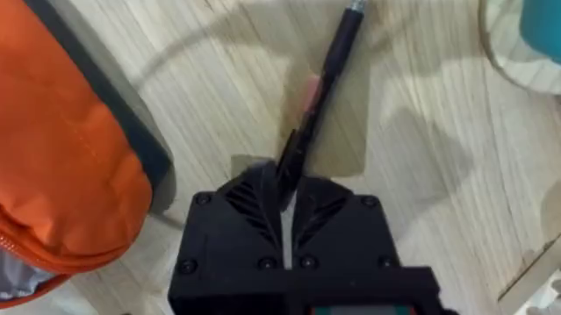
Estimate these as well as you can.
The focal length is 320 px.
Q1. Give me the depth of pixel (33, 250). Measure in cm. Roughly is fine. Leave out the unit.
A1. 12

Q2. Camera distance of pixel (524, 199) (cm)? Roughly is fine. Leave out the unit.
A2. 21

Q3. Does pixel (149, 283) lie farther from the camera than pixel (97, 138)? Yes or no?
A3. Yes

Q4. I'd like the distance from the camera to pixel (497, 30). Measure in cm. Roughly is fine. Leave out the unit.
A4. 17

Q5. What is the distance between the camera and pixel (146, 235) (cm)? Roughly is fine. Leave out the unit.
A5. 23

